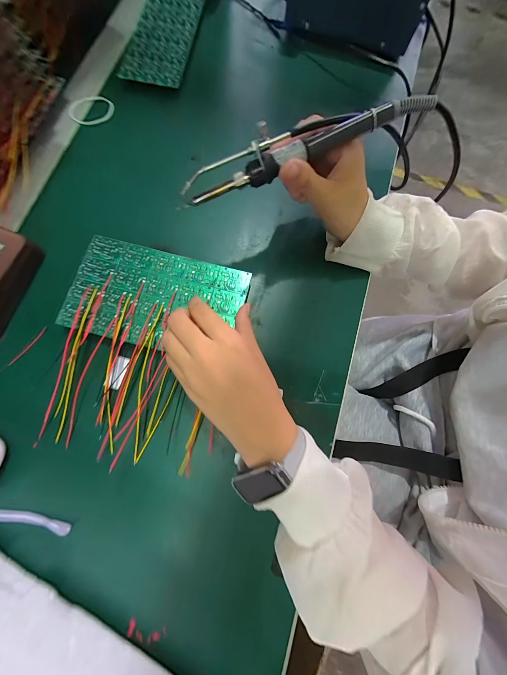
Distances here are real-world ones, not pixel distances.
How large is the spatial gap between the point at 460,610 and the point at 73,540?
0.983 ft

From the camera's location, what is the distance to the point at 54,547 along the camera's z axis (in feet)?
0.71

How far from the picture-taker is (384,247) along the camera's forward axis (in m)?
0.26

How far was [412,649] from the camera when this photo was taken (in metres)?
0.17

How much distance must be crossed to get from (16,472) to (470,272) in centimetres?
50.0

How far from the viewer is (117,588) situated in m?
0.22

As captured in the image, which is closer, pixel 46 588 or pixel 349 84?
pixel 46 588

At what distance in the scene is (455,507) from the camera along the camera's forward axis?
260 millimetres

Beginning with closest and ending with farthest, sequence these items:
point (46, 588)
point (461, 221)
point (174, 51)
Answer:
point (46, 588), point (461, 221), point (174, 51)

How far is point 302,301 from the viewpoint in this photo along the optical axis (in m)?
0.28

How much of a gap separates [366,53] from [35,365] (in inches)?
21.73

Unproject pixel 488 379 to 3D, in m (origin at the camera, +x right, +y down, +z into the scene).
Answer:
(0.227, 0.041, 0.243)

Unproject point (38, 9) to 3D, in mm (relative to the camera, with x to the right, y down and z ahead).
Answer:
(-248, -380, 290)

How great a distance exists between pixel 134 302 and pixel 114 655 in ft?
0.92

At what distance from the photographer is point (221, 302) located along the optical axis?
0.855ft

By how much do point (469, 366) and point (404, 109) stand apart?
0.24 m

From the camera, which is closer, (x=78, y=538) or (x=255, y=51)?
(x=78, y=538)

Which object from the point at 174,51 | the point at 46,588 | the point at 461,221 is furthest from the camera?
the point at 174,51

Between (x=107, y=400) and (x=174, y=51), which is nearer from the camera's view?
(x=107, y=400)

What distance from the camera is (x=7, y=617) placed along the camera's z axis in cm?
17.3

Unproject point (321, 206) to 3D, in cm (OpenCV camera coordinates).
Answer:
(6.2, -12.1, 23.2)

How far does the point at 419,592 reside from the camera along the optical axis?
0.17 meters

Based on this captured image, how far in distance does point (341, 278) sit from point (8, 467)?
1.265 feet
